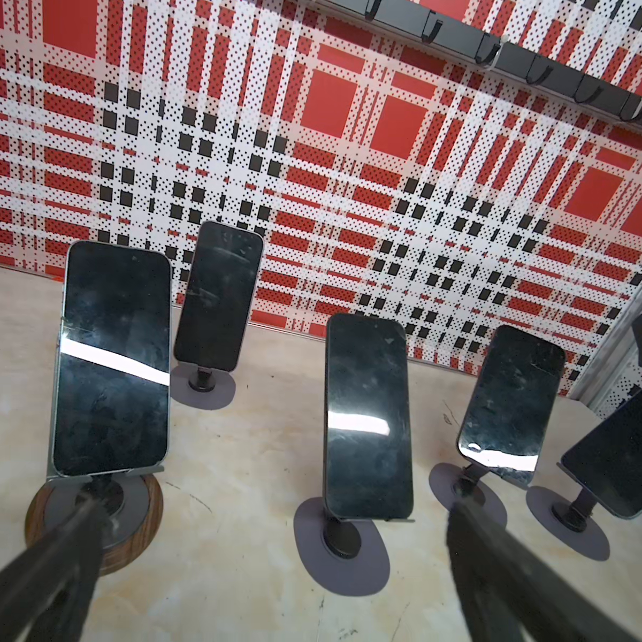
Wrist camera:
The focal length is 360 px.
> Swiping the black phone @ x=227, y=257 away from the gripper: right or left, from the camera's view?
left
> A stop to keep the black phone from being shoved away by the gripper should go on which side of the black phone, left or right, in the camera's view?
left
